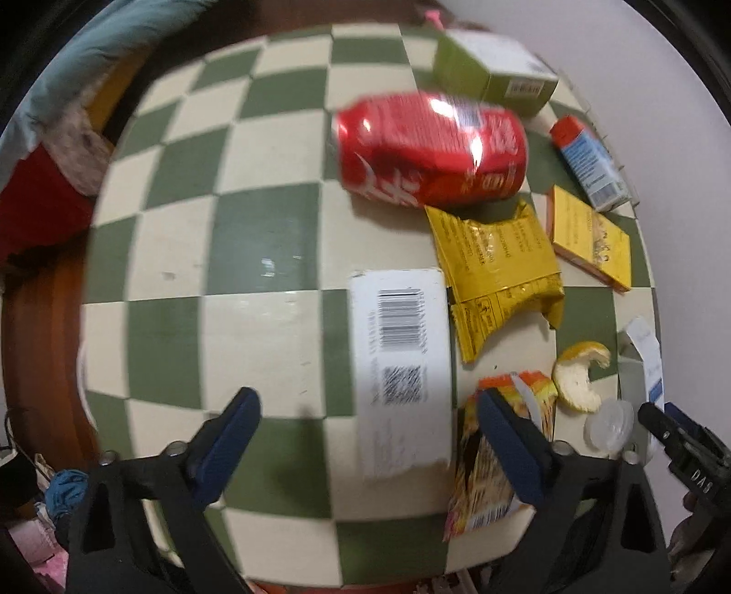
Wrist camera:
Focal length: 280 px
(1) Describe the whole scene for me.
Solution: A gripper is held over a checked surface scattered with small boxes, wrappers, a drinks can and a curved piece of peel. Most of the items are in the middle and along the right side, next to a pale wall. The left part of the surface is mostly clear, with fabric and other household things beyond its edge.
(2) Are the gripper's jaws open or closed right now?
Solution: The gripper is open, with a wide gap between its two jaws.
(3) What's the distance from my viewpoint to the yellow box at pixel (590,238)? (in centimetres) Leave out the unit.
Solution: 15.8
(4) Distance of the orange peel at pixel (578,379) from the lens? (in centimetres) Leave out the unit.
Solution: 14.2
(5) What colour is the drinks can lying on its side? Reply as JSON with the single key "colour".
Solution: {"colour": "red"}
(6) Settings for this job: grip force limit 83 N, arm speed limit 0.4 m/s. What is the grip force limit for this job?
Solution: 83 N
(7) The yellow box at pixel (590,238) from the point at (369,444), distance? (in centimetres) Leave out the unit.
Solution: 20.7
